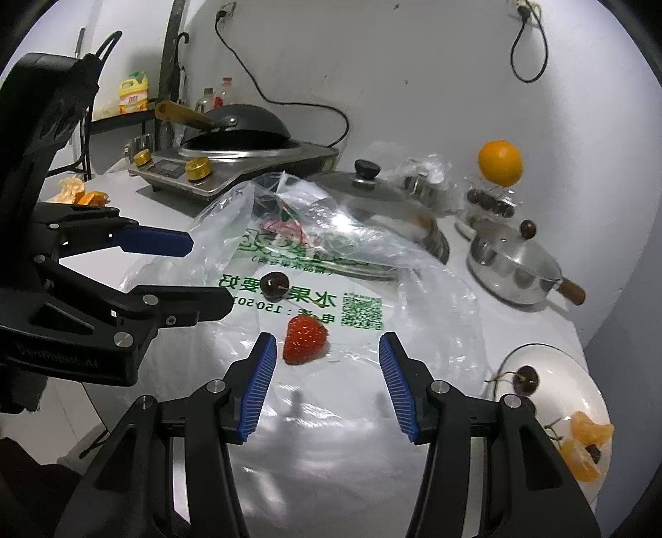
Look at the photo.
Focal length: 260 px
### After trading the spots of the whole orange at column 500, row 162 and the strawberry at column 305, row 341, which way would the strawberry at column 305, row 341 have moved in the picture, left or right?
Right

### Starting above the whole orange at column 500, row 162, does the gripper need to move left in the image to reach the dark cherry at column 275, row 287?
Yes

### Cutting away the image from the bottom up, is the whole orange at column 500, row 162 gone before the dark cherry at column 275, row 287?
No

### After turning the picture upside down, would the dark cherry at column 275, row 287 end up nearer the bottom edge than the whole orange at column 500, row 162?
No

### With two side-by-side cameras at this spot, which would have the bigger pixel offset between views: the strawberry at column 305, row 341 or the whole orange at column 500, row 162?
The strawberry

